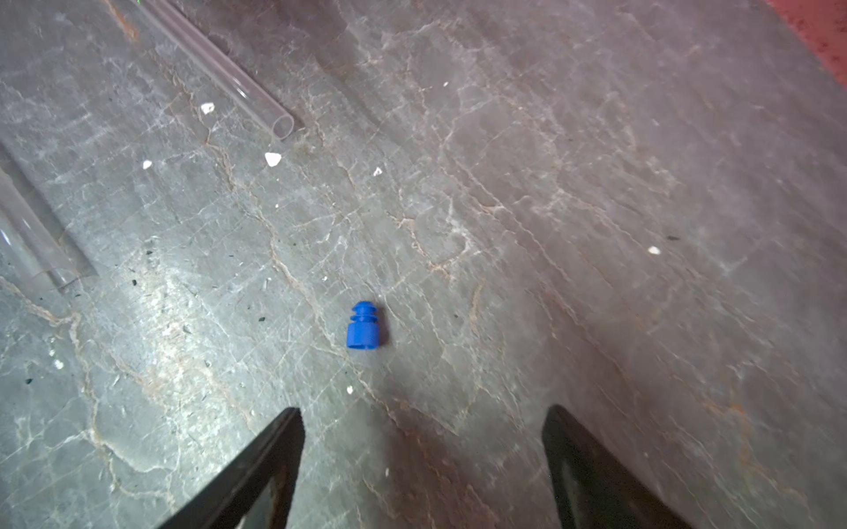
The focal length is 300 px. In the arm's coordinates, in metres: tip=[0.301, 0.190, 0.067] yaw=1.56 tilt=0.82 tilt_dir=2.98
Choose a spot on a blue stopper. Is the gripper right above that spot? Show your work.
Blue stopper: pixel (363, 331)
Spot straight below the gripper: (402, 412)
Error right in the image ≈ -0.021 m
Error up in the image ≈ 0.034 m
Image right, in the arm's axes = (cos(yaw), sin(yaw)) = (cos(1.56), sin(1.56)) = (0.011, 1.000)
Image up, in the arm's axes = (-sin(yaw), cos(yaw)) = (-1.000, 0.011)
Move = error right · image right + error up · image up = -0.021 · (0.011, 1.000) + 0.034 · (-1.000, 0.011) = (-0.034, -0.021) m
Target = tip + move = (0.301, 0.190) + (-0.034, -0.021) = (0.267, 0.169) m
Distance to move = √((-0.034)² + (-0.021)²) = 0.040 m
Lined up (within 0.02 m)? 0.040 ≥ 0.02, so no
